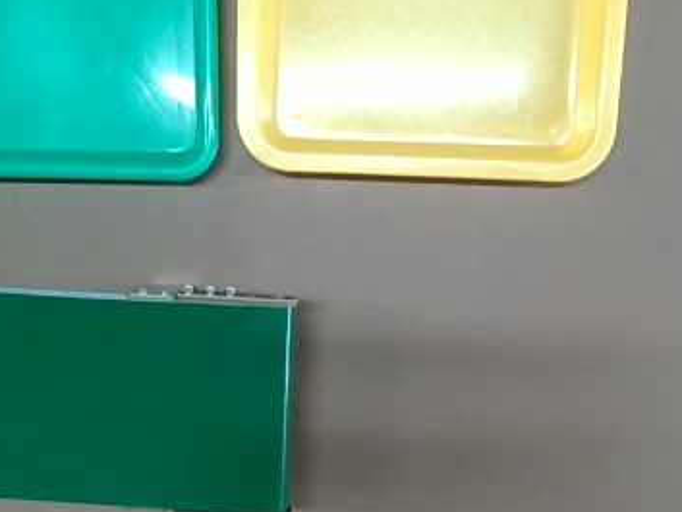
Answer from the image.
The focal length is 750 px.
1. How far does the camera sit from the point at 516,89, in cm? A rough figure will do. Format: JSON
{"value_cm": 55}
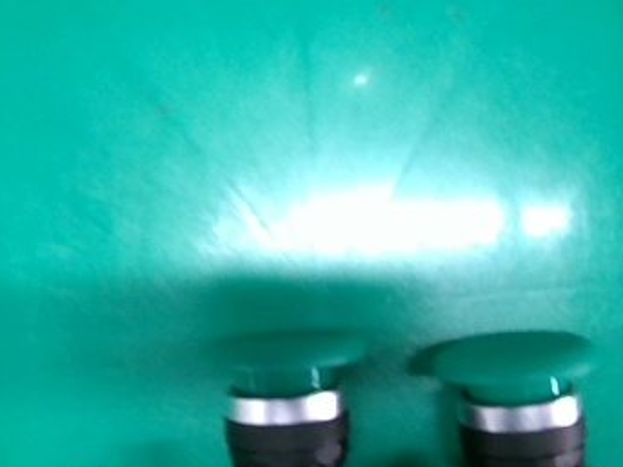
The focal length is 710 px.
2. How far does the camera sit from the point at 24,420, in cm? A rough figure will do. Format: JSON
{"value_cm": 19}
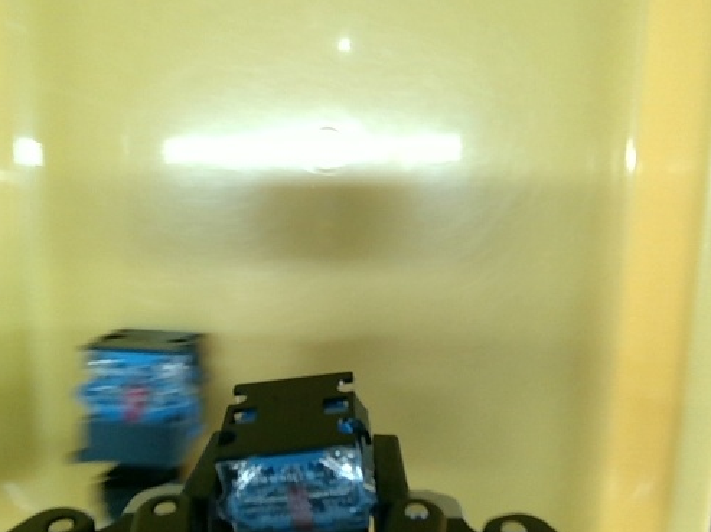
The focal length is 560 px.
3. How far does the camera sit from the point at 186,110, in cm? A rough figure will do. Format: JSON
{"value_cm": 19}
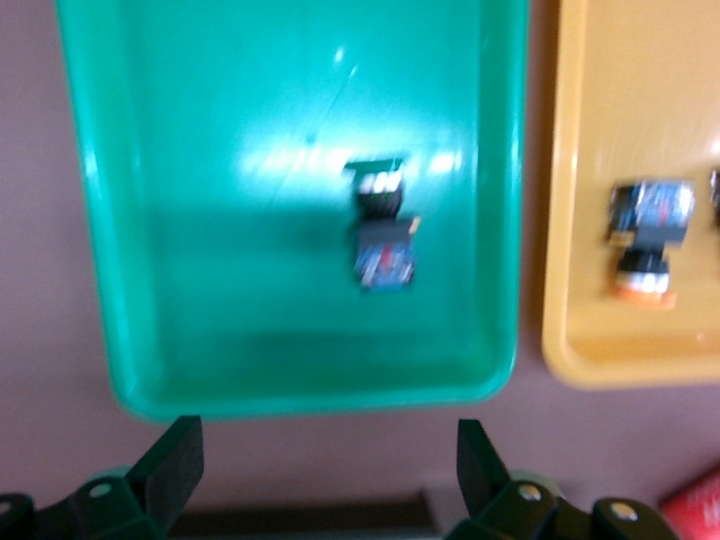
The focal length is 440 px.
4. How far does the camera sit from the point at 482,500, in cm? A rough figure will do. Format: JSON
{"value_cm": 12}
